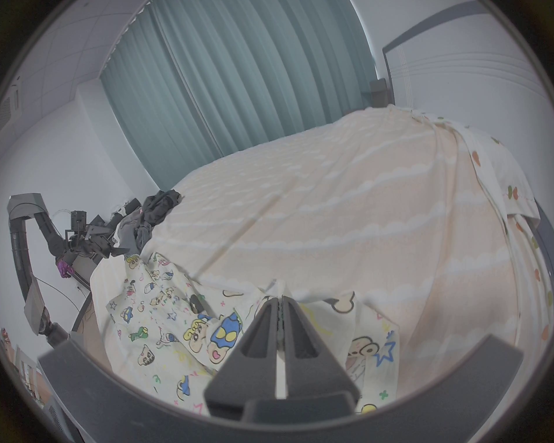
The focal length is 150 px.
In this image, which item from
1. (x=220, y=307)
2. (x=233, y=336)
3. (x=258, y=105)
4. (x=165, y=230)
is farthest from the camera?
(x=258, y=105)

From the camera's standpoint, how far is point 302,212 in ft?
0.861

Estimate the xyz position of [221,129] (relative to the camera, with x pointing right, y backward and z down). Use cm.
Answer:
(-59.0, -140.8, -98.1)

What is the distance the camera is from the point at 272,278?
0.197 m

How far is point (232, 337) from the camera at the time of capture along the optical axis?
0.126 metres

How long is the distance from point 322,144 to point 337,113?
1021mm

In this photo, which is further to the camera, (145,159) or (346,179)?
(145,159)

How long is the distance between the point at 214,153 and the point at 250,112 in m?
0.654

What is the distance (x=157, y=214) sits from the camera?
0.612 meters

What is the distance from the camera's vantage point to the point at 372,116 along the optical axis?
1.186 ft

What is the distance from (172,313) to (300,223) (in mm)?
254

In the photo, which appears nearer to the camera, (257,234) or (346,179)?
(346,179)

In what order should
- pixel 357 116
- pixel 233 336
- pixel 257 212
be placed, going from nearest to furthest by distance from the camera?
pixel 233 336
pixel 257 212
pixel 357 116

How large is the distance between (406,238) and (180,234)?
0.533 metres

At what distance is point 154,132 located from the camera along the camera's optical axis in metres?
1.492

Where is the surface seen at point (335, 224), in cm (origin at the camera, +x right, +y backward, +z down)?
(8.3, -20.3, 0.5)

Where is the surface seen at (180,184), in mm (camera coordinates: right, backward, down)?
(-863, -1187, -331)

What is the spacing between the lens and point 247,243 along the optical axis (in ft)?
0.900

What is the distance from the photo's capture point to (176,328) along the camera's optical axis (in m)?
0.160

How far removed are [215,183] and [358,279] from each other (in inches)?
29.18

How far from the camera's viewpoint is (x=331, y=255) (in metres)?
0.177

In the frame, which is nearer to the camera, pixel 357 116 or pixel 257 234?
pixel 257 234

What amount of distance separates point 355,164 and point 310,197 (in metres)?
0.104
